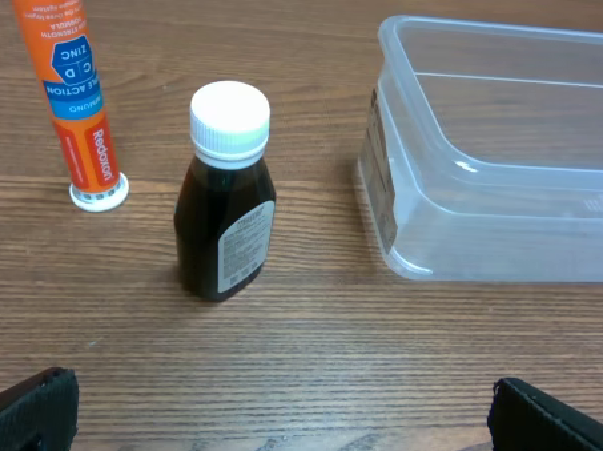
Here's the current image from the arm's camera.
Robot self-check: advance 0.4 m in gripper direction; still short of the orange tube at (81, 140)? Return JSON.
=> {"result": false}
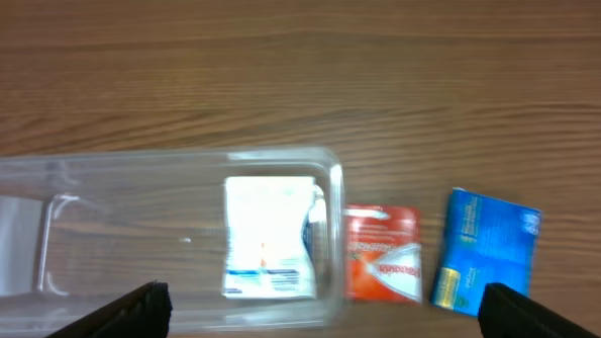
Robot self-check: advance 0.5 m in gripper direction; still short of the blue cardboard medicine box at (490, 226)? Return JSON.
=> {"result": false}
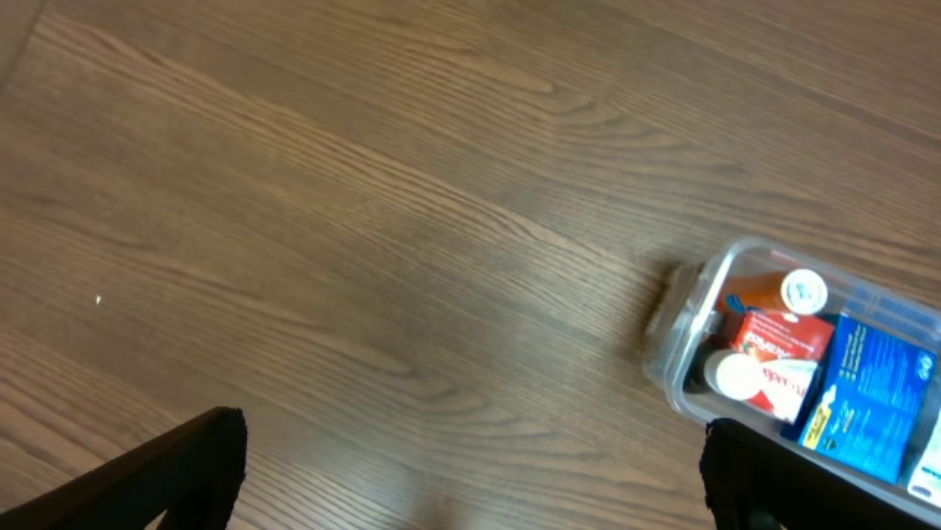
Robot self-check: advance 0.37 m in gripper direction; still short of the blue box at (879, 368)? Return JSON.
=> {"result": false}
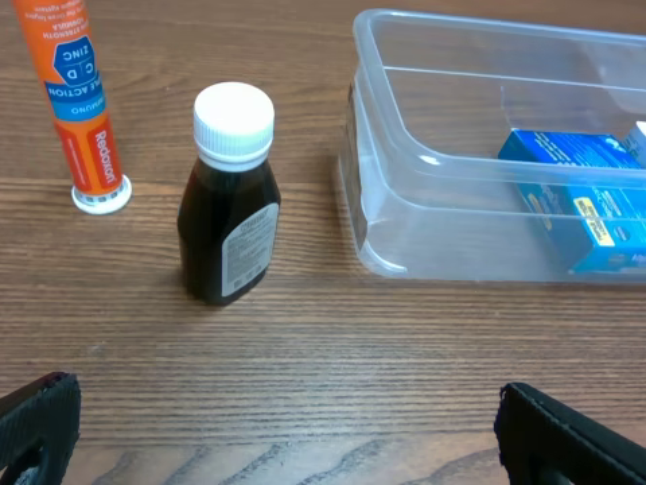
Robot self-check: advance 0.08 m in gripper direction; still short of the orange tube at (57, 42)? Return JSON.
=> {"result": true}
